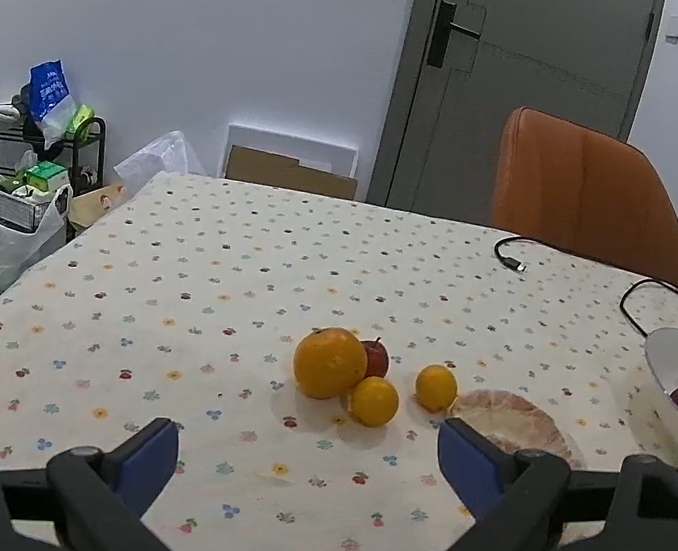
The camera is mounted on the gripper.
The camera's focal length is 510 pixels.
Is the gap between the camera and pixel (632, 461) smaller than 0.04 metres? No
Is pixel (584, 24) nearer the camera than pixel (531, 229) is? No
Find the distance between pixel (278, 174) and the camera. 1.708 metres
